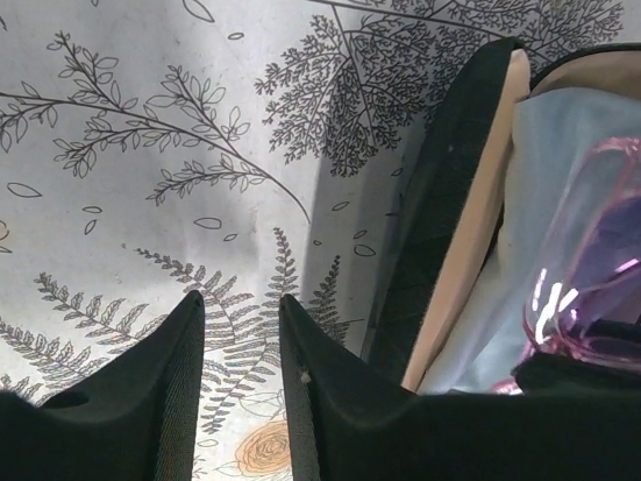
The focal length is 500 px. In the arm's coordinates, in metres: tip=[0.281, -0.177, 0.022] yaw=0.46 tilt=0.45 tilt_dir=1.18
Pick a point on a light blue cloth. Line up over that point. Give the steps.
Light blue cloth: at (571, 117)
Going straight down, the gripper lands at: (226, 270)
Offset right in the picture ≈ 0.093 m
Offset up in the picture ≈ 0.050 m
Picture right, in the arm's axes = (cos(yaw), sin(yaw)) = (cos(0.46), sin(0.46)) = (0.896, 0.444)
Picture up, in the arm's axes = (-sin(yaw), cos(yaw)) = (-0.444, 0.896)
Move = offset right · picture right + offset up · picture up = 0.093 · (0.896, 0.444) + 0.050 · (-0.444, 0.896) = (0.061, 0.086) m
New position = tip + move = (0.281, -0.177) + (0.061, 0.086) = (0.342, -0.091) m
Distance to move = √(0.061² + 0.086²) = 0.105 m
Lined up to begin with (within 0.02 m)? 0.105 ≥ 0.02, so no
